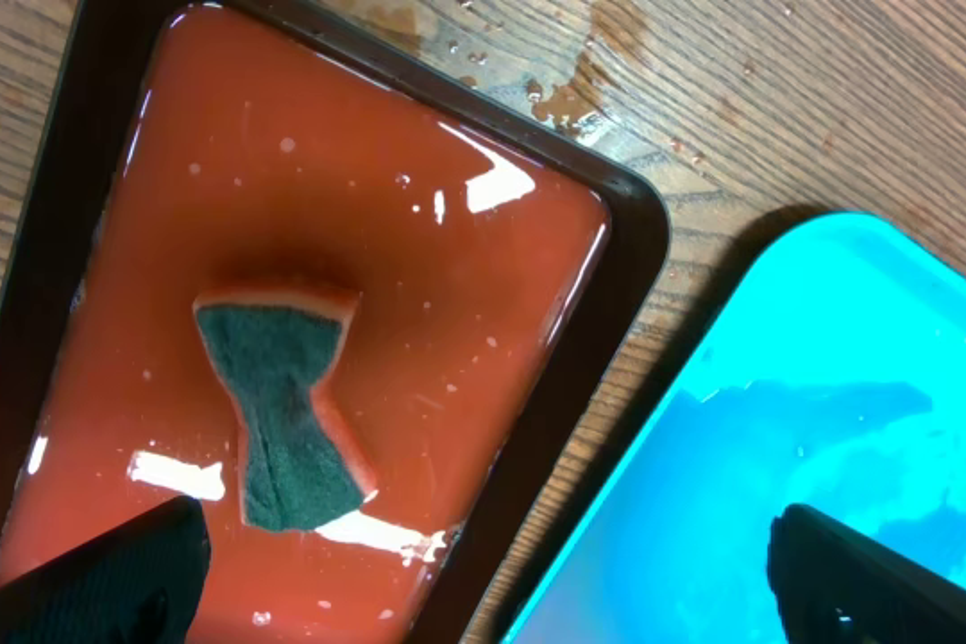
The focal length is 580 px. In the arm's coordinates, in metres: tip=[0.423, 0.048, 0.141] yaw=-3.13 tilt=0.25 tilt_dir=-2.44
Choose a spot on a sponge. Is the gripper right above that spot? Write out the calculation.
Sponge: pixel (276, 324)
Where the gripper would land: (417, 305)
Error right in the image ≈ -0.049 m
Error up in the image ≈ 0.003 m
Image right, in the arm's axes = (cos(yaw), sin(yaw)) = (cos(-3.13), sin(-3.13)) = (-1.000, -0.012)
Image up, in the arm's axes = (-sin(yaw), cos(yaw)) = (0.012, -1.000)
Move = error right · image right + error up · image up = -0.049 · (-1.000, -0.012) + 0.003 · (0.012, -1.000) = (0.049, -0.002) m
Target = tip + move = (0.423, 0.048) + (0.049, -0.002) = (0.472, 0.046) m
Length of the move = √(0.049² + (-0.002)²) = 0.049 m
Lined up (within 0.02 m)? 0.049 ≥ 0.02, so no
